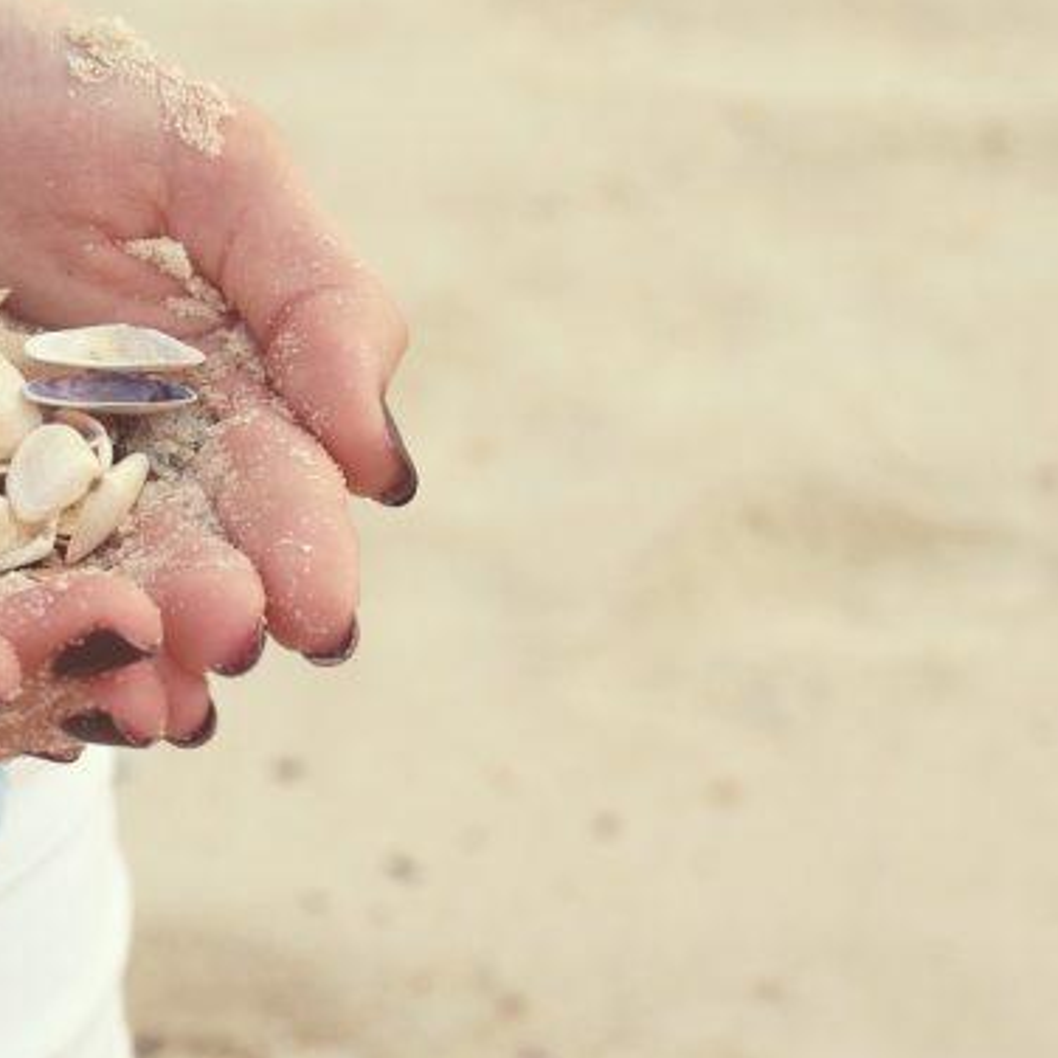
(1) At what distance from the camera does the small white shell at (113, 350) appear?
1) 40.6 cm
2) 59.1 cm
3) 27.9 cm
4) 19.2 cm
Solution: 2)
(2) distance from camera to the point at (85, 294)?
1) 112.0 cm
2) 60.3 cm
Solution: 2)
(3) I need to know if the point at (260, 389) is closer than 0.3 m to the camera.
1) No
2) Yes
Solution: 1)
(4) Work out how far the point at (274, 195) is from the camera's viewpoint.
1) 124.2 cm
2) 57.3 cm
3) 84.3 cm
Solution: 2)
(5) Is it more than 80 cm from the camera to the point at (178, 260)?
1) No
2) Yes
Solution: 1)
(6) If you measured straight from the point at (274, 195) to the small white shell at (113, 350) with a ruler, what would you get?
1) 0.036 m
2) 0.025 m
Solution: 1)
